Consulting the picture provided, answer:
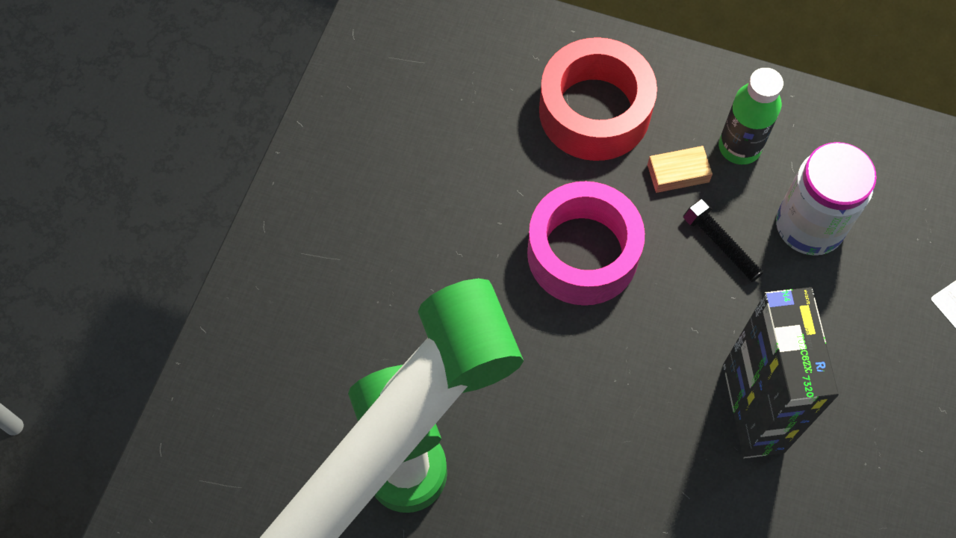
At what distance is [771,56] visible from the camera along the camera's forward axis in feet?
6.050

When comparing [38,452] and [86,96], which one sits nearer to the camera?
[38,452]

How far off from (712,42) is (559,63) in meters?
0.728

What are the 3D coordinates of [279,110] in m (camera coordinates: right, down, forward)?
(-0.341, -0.273, 2.088)

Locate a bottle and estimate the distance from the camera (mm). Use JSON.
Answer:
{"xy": [751, 117], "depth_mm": 1137}

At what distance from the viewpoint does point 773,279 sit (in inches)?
45.99

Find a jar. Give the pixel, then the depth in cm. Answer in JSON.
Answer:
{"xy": [826, 198], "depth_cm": 107.7}

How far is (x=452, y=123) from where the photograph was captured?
1.235 meters

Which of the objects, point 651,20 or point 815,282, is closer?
point 815,282

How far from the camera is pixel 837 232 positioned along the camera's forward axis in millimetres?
1124

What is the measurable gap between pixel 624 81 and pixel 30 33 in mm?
1331

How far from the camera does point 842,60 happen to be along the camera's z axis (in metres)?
1.794

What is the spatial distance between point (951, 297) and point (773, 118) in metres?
0.244

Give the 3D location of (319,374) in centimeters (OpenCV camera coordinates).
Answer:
(-14.8, 9.9, 113.1)

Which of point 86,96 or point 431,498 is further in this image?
point 86,96

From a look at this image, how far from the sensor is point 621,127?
117.8 cm

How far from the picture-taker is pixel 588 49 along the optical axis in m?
1.213

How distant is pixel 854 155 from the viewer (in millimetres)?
1092

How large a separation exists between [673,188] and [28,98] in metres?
1.338
